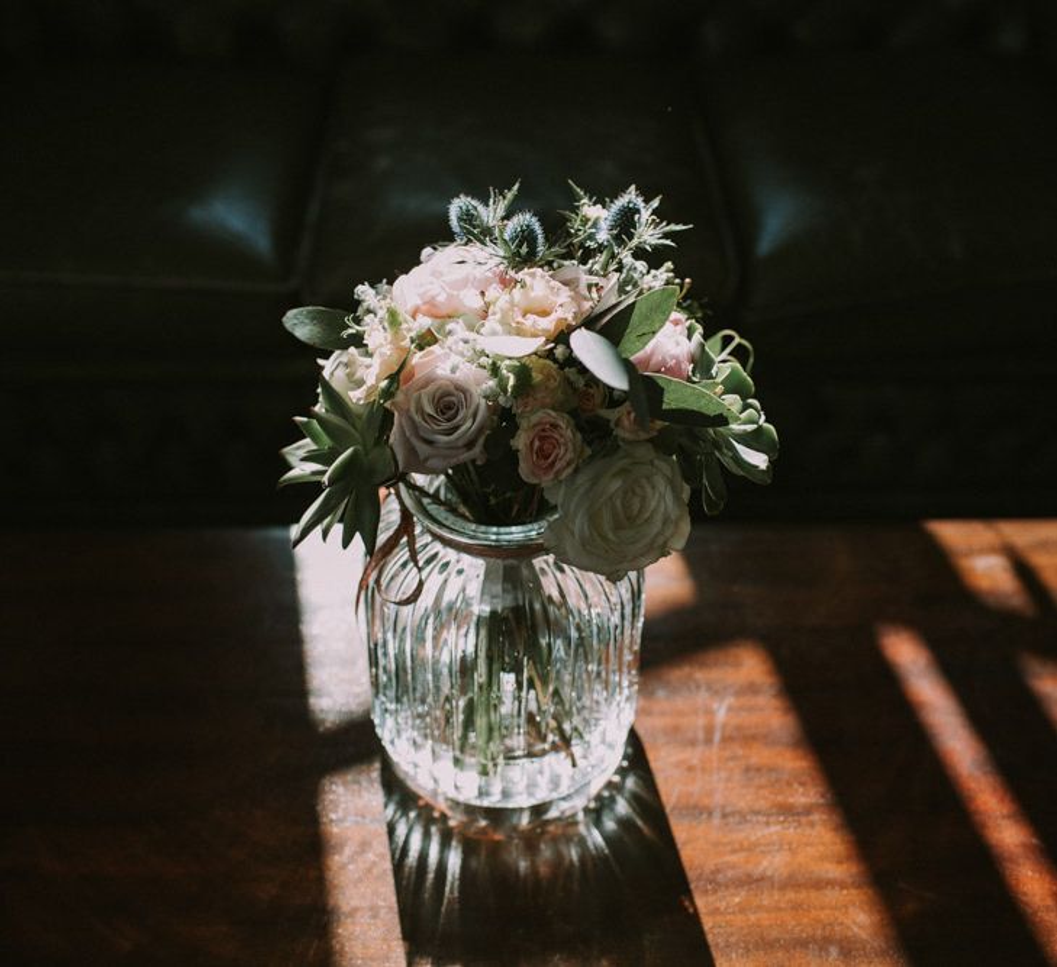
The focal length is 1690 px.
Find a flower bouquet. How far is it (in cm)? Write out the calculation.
Location: (521, 482)
Edge pixels: (473, 803), (573, 186)
Span in the image = √((573 − 473)² + (803 − 186)²) = 625 px
Actual span ≈ 34.6 cm
Depth = focal length × actual span / span in the image = 1690 × 34.6 / 625 = 93.6 cm
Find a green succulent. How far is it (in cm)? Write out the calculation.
Location: (342, 466)
Edge pixels: (337, 390), (344, 547)
Span in the image = √((344 − 337)² + (547 − 390)²) = 157 px
Actual span ≈ 8.6 cm
Depth = focal length × actual span / span in the image = 1690 × 8.6 / 157 = 92.6 cm
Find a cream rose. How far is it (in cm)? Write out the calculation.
Location: (619, 512)
Edge pixels: (547, 545), (683, 482)
Span in the image = √((683 − 547)² + (545 − 482)²) = 150 px
Actual span ≈ 8.0 cm
Depth = focal length × actual span / span in the image = 1690 × 8.0 / 150 = 90.1 cm
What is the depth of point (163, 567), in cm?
126.9
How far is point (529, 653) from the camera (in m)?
1.03
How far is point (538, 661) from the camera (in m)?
1.03
